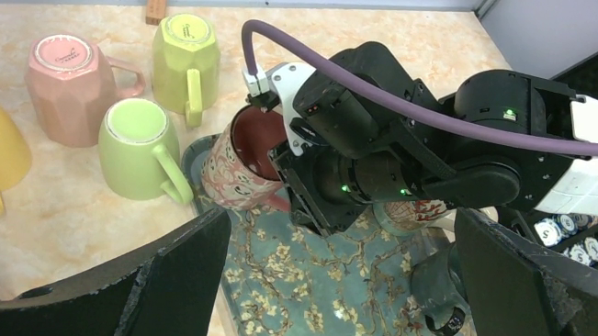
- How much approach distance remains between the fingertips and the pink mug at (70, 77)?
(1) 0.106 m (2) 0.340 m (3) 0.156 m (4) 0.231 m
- (4) 0.231 m
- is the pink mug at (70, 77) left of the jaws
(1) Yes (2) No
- (1) Yes
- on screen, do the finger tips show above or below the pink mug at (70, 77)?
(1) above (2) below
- (2) below
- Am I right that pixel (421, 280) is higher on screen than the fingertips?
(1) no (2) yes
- (1) no
